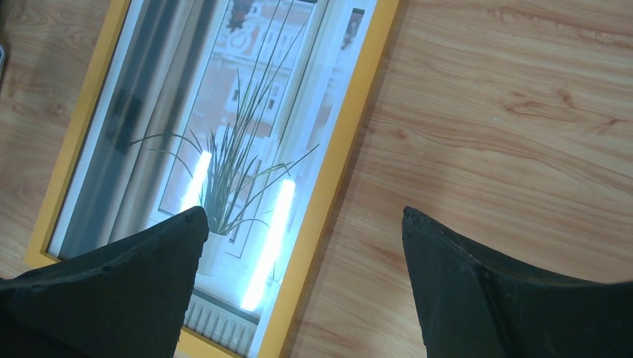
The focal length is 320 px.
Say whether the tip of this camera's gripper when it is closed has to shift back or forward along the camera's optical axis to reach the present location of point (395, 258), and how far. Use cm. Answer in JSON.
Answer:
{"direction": "forward", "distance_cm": 14.8}

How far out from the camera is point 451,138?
0.295 meters

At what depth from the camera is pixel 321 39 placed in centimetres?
32.3

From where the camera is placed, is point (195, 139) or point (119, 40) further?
point (119, 40)

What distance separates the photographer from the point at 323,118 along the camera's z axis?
1.037ft

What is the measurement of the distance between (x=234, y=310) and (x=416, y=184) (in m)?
0.219

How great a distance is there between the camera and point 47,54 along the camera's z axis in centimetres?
42.6

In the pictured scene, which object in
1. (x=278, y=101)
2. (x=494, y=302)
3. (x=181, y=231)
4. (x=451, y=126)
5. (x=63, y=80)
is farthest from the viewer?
(x=63, y=80)

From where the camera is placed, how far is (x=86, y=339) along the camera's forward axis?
0.073 meters

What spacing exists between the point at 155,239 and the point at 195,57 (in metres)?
0.309

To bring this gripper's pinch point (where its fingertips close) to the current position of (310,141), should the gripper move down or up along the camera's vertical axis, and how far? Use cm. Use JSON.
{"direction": "up", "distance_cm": 5.3}

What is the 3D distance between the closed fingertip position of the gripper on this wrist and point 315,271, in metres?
0.182

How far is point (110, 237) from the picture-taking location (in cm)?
36.8

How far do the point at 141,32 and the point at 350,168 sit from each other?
0.299 meters

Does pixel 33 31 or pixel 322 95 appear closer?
pixel 322 95

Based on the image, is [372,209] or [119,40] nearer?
[372,209]

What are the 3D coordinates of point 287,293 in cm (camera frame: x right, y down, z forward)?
(-2.4, 11.1, 30.6)

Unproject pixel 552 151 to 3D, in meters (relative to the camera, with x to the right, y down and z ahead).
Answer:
(0.206, -0.022, 0.274)

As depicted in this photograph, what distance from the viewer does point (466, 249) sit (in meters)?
0.091

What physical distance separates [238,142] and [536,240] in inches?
11.48

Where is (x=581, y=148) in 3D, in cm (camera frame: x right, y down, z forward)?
(22.7, -2.4, 26.9)

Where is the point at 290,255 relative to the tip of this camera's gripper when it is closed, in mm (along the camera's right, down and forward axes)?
(-17, 58, 163)

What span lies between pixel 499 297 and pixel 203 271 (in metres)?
0.317

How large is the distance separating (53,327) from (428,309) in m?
0.104

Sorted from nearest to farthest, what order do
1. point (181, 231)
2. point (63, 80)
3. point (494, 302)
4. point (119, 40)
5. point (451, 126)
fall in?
point (494, 302), point (181, 231), point (451, 126), point (119, 40), point (63, 80)

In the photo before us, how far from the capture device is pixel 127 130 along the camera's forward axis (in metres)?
0.373

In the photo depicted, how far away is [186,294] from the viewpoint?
0.417ft
